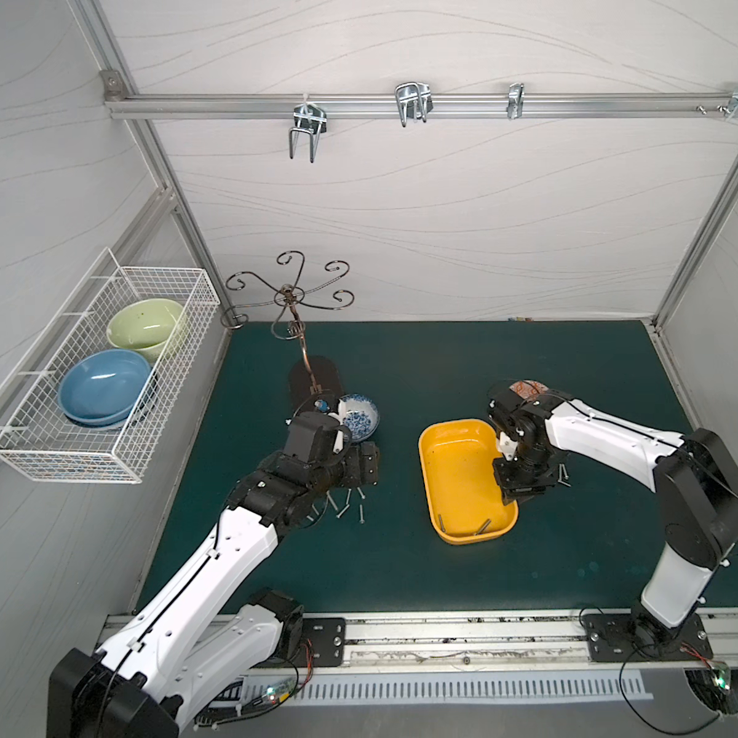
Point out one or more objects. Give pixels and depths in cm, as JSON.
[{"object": "silver screw on mat", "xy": [347, 502], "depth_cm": 90.6}, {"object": "blue white floral bowl", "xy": [361, 416], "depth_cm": 102.7}, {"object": "black cable right base", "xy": [586, 607], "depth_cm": 77.9}, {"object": "metal mug tree stand", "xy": [291, 297], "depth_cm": 84.0}, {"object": "aluminium front rail", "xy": [438, 639], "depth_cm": 76.7}]
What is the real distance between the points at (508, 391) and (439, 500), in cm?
29.8
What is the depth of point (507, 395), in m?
0.768
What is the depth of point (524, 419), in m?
0.680
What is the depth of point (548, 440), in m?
0.660
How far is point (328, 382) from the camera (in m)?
1.081
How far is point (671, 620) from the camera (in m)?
0.625
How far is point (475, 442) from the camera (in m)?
0.977
